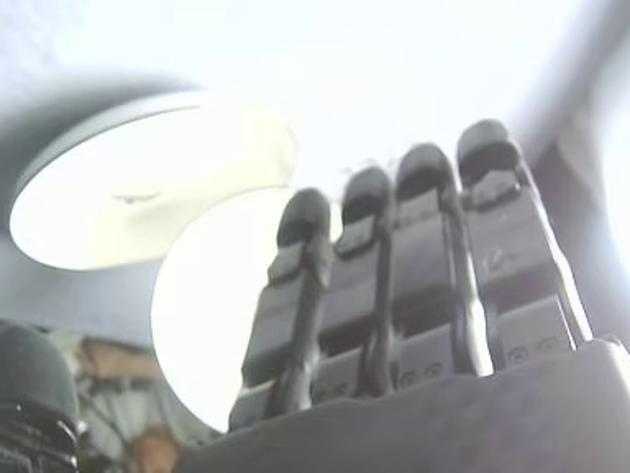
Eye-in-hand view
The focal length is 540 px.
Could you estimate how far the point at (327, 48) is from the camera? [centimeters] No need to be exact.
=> 35
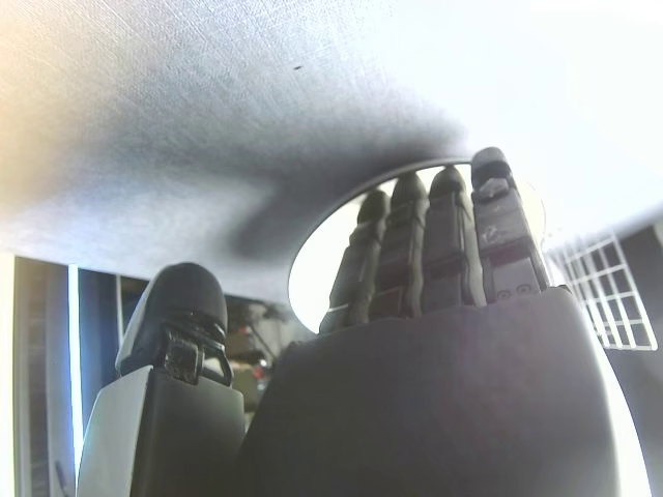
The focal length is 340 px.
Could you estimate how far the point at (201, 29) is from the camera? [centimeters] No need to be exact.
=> 9
